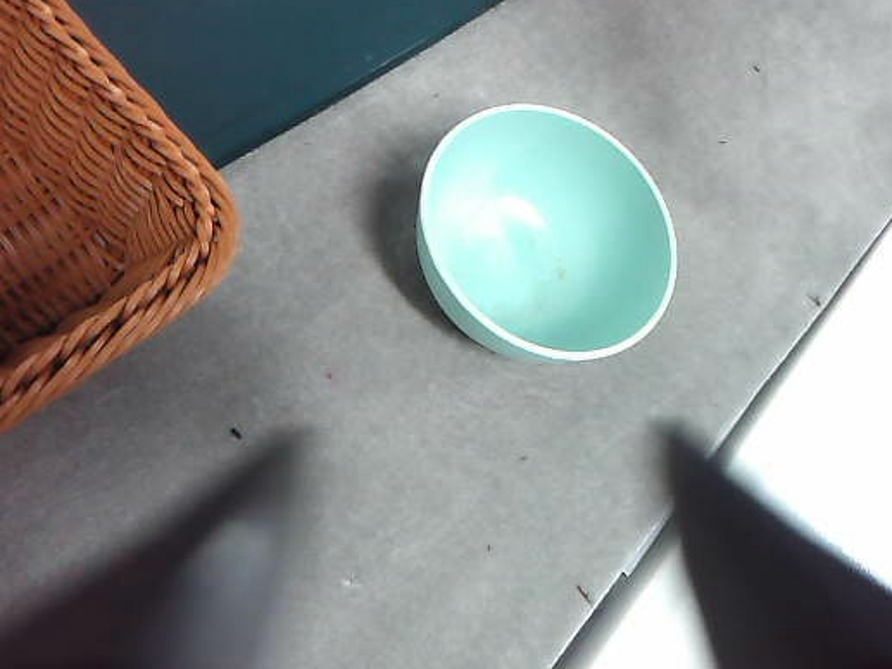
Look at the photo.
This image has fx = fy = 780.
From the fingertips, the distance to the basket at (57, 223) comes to 25.4cm.
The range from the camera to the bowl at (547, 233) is 39.8cm.
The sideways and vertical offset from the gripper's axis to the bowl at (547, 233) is 3.2cm right and 5.8cm down.
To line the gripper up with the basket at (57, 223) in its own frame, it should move 16.7cm left and 2.5cm down.
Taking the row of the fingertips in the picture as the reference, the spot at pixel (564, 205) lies above it.
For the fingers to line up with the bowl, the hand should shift 3.2cm right.
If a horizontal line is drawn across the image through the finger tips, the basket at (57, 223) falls above it.
